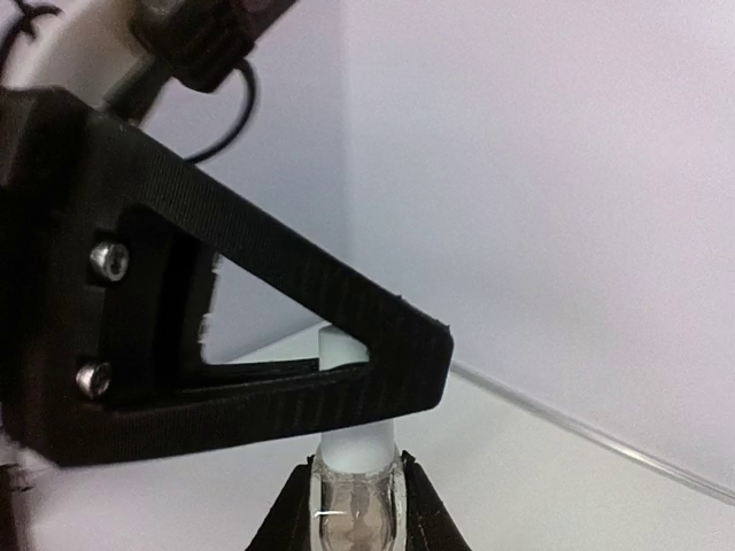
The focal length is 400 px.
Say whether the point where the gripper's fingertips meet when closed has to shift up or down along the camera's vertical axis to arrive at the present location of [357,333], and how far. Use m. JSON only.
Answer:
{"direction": "up", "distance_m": 0.040}

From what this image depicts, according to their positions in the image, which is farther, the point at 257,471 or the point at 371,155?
the point at 371,155

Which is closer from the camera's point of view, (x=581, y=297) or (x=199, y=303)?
(x=199, y=303)

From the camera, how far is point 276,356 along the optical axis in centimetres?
74.7

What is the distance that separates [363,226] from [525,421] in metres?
0.482

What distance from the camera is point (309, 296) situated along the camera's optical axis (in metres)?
0.071

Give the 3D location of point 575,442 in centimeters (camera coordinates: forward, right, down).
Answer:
(48.8, 31.8, 24.4)

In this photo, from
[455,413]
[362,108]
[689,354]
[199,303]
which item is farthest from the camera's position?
[362,108]

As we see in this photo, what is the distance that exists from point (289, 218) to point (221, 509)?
546mm

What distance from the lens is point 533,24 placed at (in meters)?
0.427

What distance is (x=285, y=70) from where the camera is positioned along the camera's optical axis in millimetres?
669

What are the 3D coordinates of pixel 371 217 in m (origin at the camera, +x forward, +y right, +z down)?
(0.776, 0.024, -0.116)

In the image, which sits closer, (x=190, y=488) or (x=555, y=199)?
(x=190, y=488)

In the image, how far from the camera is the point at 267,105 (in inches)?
26.25

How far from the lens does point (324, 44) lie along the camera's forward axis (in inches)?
27.79

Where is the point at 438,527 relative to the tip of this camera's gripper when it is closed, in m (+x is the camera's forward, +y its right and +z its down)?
(-0.030, 0.013, -0.004)

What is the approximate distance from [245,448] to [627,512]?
528 millimetres

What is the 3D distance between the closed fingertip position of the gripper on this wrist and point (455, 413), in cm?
52.9

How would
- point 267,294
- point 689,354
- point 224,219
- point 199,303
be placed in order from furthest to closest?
point 267,294
point 689,354
point 199,303
point 224,219

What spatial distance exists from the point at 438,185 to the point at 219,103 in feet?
1.297

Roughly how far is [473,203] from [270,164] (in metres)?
0.376

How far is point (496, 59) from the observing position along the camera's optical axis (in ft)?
1.594

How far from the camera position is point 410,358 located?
78 mm

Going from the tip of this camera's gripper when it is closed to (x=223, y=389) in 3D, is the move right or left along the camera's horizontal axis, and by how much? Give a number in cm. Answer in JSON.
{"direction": "left", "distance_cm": 2.7}

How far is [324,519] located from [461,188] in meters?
0.589

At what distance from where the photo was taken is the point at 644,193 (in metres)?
0.395

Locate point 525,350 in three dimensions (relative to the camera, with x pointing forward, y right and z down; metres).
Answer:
(0.592, 0.267, 0.120)
